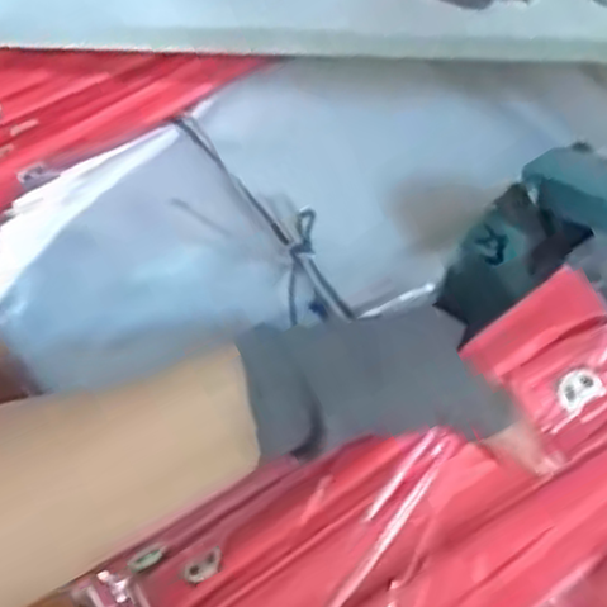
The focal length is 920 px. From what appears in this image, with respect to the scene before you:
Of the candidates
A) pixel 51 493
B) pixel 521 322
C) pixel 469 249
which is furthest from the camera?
pixel 469 249

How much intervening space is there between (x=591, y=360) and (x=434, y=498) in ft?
0.297

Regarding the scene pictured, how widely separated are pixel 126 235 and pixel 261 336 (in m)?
0.197

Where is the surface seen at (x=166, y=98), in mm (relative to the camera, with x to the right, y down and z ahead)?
(-83, -125, 604)

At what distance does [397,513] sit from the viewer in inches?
14.64

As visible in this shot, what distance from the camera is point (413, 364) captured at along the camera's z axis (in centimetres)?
39.6

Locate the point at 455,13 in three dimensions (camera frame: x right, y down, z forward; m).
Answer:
(0.082, -0.152, 0.509)

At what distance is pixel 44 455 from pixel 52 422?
13 millimetres

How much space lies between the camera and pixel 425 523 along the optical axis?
1.210ft

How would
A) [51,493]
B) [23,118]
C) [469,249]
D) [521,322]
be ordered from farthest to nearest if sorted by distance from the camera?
[23,118], [469,249], [521,322], [51,493]

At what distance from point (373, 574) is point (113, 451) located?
0.115m

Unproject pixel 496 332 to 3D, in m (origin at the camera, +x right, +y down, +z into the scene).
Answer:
(0.083, 0.013, 0.394)

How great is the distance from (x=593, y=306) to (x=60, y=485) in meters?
0.231

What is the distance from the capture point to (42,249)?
1.792 ft

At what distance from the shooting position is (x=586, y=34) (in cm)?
49.9

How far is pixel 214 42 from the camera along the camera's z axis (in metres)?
0.524

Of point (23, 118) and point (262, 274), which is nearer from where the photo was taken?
point (262, 274)

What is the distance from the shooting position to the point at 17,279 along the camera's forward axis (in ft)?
1.773

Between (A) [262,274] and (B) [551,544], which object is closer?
(B) [551,544]

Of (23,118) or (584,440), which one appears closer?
(584,440)

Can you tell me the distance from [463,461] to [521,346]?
56 millimetres

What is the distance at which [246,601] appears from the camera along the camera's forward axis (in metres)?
0.376

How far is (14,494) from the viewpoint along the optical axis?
0.347m
